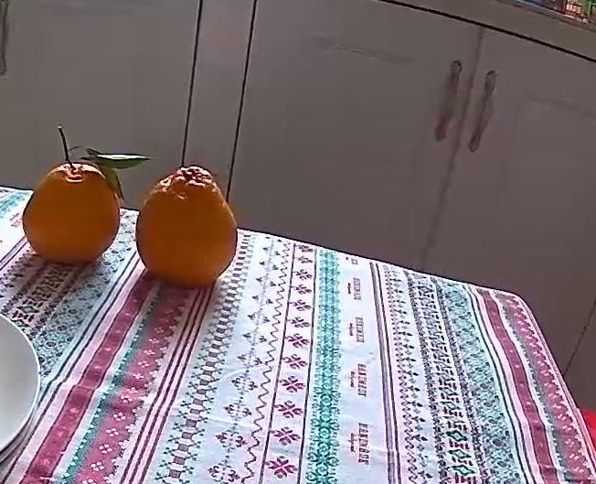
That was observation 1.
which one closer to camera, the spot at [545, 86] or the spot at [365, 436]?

The spot at [365, 436].

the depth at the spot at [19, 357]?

34.3 cm.

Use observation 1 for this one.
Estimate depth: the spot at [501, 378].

52.2 cm.

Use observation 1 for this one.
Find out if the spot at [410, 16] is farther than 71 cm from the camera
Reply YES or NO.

YES.

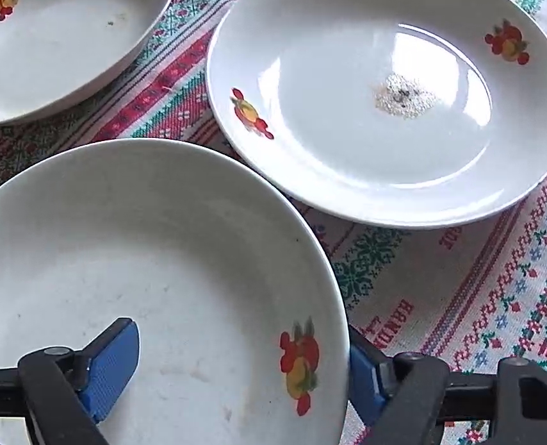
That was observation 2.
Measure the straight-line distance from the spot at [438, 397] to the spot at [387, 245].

12.8 cm.

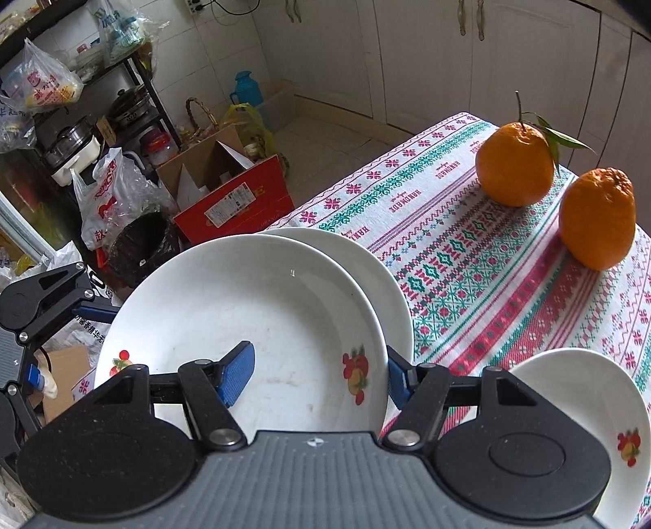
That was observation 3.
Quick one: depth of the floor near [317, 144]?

133.7 cm.

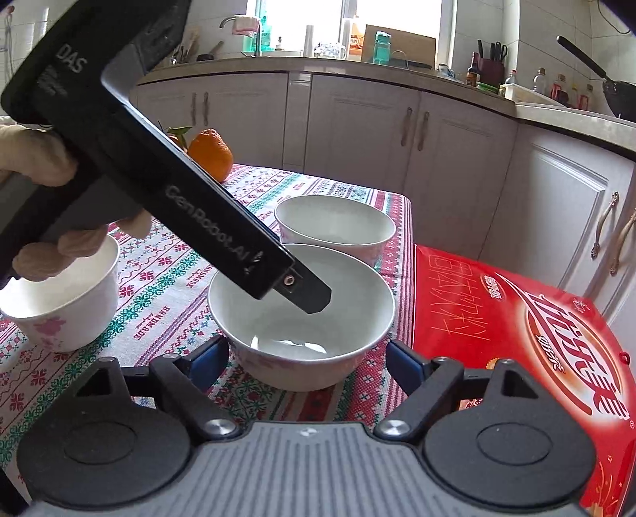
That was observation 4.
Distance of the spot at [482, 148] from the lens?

84.8 cm.

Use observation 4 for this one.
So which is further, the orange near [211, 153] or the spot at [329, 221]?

The orange near [211, 153].

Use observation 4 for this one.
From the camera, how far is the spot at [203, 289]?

24.6 cm.

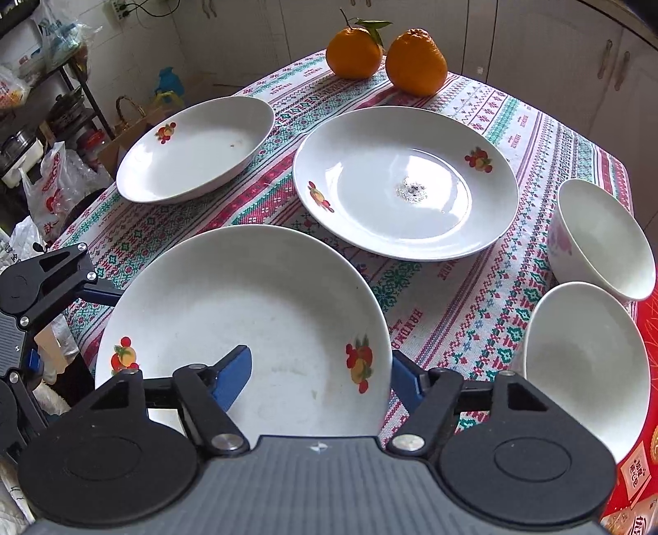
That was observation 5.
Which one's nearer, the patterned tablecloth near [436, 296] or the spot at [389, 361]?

The spot at [389, 361].

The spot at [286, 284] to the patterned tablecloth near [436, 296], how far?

10.0 cm.

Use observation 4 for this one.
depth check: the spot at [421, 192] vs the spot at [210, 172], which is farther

The spot at [421, 192].

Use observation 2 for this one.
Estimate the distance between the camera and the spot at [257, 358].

14.9 cm.

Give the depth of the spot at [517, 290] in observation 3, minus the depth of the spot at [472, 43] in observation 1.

-90.5 cm.

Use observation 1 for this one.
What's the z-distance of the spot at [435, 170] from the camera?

119.8 cm.

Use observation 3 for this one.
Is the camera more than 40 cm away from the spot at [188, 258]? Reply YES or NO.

NO.

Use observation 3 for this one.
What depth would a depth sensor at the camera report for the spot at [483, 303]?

20.4 cm.

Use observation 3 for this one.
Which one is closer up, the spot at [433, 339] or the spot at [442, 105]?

The spot at [433, 339].

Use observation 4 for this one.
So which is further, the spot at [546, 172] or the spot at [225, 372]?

The spot at [546, 172].

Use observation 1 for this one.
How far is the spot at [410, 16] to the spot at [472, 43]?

11.4 cm.

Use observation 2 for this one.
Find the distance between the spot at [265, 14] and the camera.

24.8 cm.

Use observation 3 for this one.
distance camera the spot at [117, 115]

99.0 cm.

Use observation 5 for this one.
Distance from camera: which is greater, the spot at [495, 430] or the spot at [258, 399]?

The spot at [258, 399].

